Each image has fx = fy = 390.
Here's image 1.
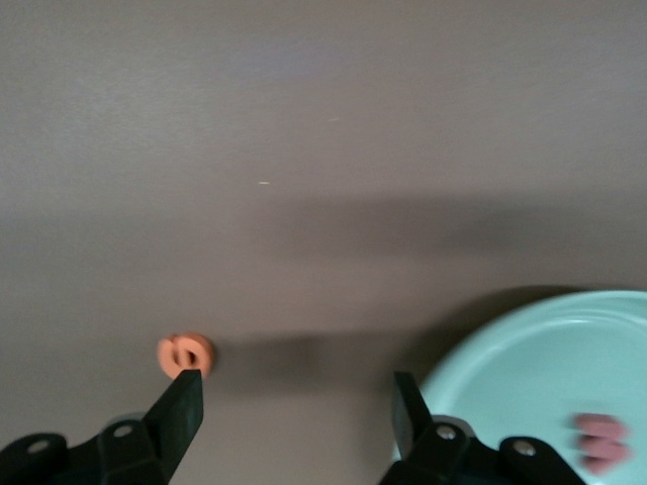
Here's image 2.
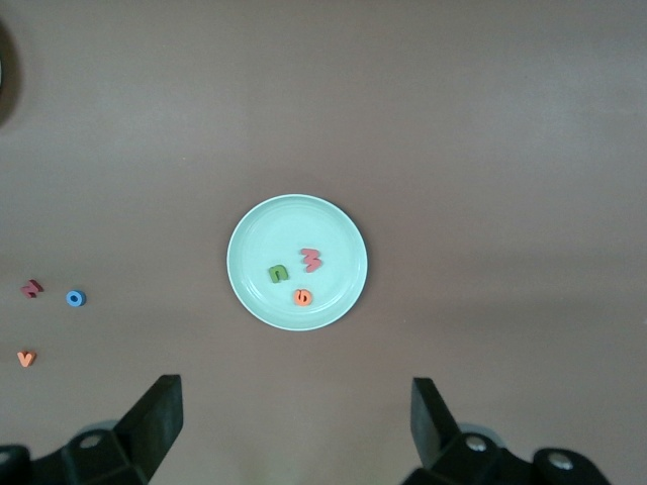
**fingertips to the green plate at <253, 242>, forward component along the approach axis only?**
Roughly 16 inches

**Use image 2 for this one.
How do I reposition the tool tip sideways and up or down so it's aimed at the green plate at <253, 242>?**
Left: 4 inches; up: 1 inch

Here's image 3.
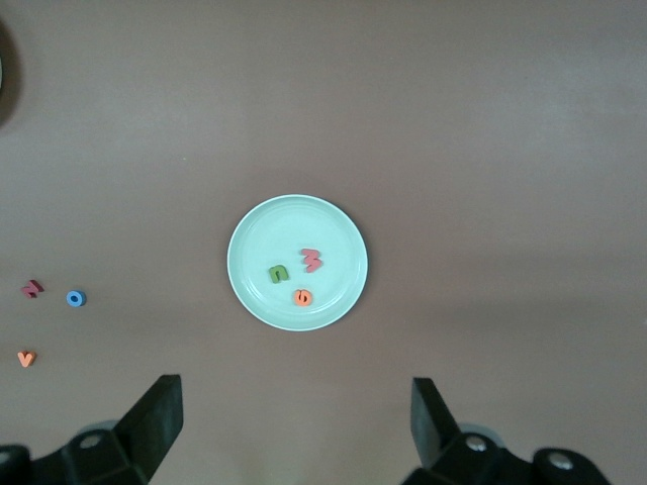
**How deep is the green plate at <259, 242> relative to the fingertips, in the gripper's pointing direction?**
Roughly 16 inches

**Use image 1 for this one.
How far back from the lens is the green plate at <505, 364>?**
Roughly 8 inches

